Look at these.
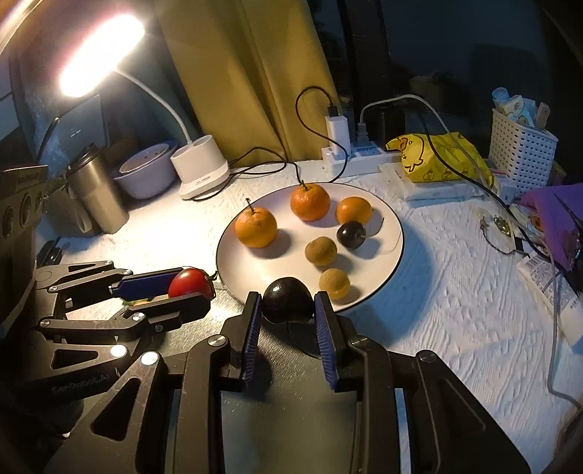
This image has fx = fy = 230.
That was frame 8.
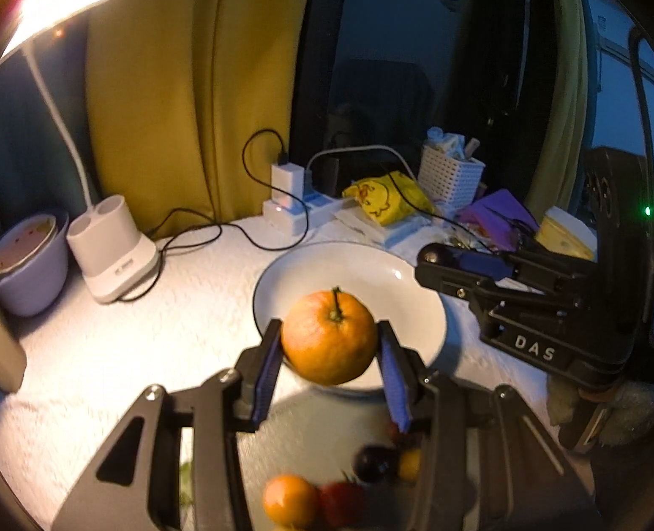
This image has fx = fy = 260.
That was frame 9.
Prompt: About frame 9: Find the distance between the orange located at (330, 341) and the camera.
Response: It's about 0.092 m away.

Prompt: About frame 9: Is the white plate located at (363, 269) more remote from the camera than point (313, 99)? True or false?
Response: False

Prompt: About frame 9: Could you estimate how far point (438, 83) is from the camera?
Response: Its depth is about 0.548 m.

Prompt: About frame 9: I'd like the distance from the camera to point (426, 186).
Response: Depth: 0.463 m.

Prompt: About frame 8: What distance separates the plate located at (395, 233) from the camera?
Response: The plate located at (395, 233) sits about 0.197 m away.

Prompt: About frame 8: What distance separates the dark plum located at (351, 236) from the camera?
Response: Close to 0.204 m.

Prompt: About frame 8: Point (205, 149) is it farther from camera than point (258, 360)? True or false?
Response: True

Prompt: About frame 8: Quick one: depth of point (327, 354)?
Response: The depth is 0.077 m.

